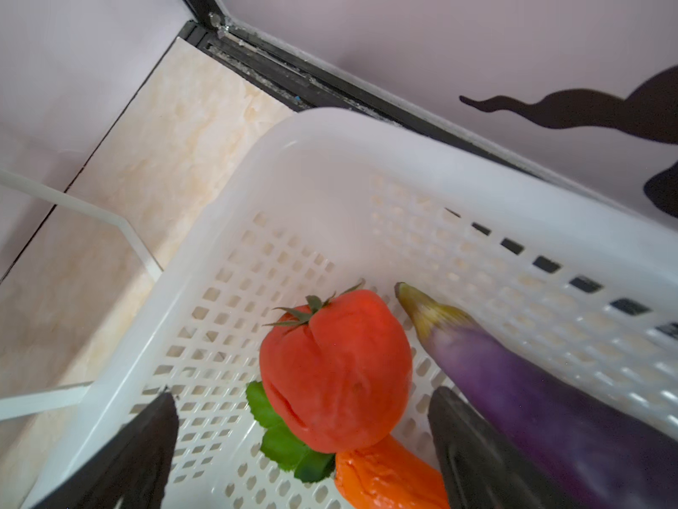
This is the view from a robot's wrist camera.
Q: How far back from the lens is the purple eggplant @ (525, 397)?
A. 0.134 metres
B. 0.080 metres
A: A
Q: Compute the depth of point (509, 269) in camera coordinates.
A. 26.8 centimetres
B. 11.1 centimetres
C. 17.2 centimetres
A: B
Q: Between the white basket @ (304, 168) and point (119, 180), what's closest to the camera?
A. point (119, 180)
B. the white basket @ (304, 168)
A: B
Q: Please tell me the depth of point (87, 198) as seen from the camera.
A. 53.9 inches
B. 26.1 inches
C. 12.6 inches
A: C
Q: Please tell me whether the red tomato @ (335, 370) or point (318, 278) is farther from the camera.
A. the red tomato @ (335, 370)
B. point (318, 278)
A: B
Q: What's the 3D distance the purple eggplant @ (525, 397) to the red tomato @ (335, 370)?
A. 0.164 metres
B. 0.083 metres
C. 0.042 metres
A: B
